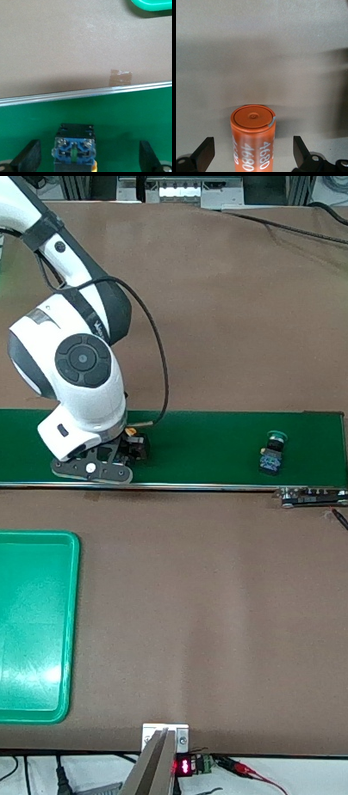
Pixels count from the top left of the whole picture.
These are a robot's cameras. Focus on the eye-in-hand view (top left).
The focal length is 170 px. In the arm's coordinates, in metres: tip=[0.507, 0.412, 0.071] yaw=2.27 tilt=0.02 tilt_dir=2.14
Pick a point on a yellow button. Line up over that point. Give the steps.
Yellow button: at (94, 168)
Spot straight below the gripper: (91, 145)
Offset right in the image ≈ 0.003 m
Offset up in the image ≈ -0.008 m
Image right, in the arm's axes = (cos(yaw), sin(yaw)) = (cos(2.27), sin(2.27)) = (-0.644, 0.765)
Image up, in the arm's axes = (-sin(yaw), cos(yaw)) = (-0.765, -0.644)
Move = offset right · image right + offset up · image up = 0.003 · (-0.644, 0.765) + (-0.008) · (-0.765, -0.644) = (0.004, 0.007) m
Goal = tip + move = (0.507, 0.412) + (0.004, 0.007) = (0.511, 0.419) m
Distance to move = √(0.004² + 0.007²) = 0.008 m
Lined up already (within 0.02 m)? 0.008 < 0.02, so yes
